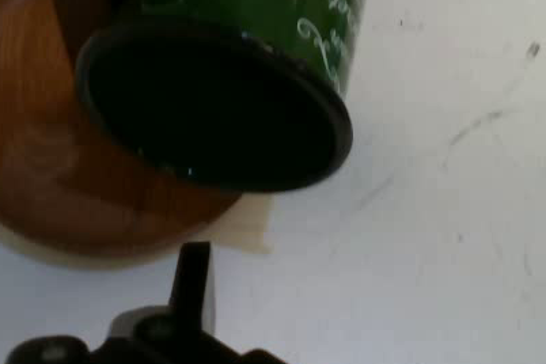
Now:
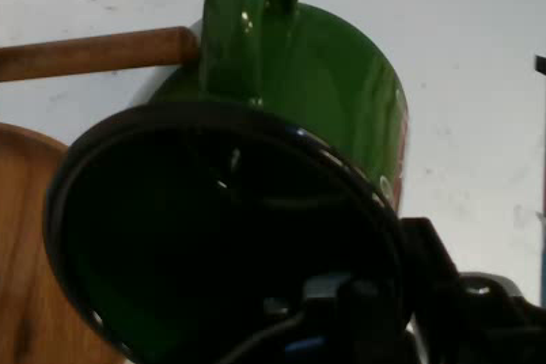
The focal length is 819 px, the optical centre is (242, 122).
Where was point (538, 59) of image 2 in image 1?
out of view
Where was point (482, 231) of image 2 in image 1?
out of view
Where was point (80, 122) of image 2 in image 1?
out of view
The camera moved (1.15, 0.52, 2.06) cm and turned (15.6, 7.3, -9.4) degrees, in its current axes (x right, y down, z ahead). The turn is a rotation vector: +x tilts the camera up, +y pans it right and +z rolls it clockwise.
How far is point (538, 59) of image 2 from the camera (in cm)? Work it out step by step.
Match in image 1: out of view, so can't triangulate
Depth by eye: about 52.1 cm
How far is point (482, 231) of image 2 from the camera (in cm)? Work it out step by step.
Match in image 1: out of view, so can't triangulate
Depth by eye: about 42.0 cm
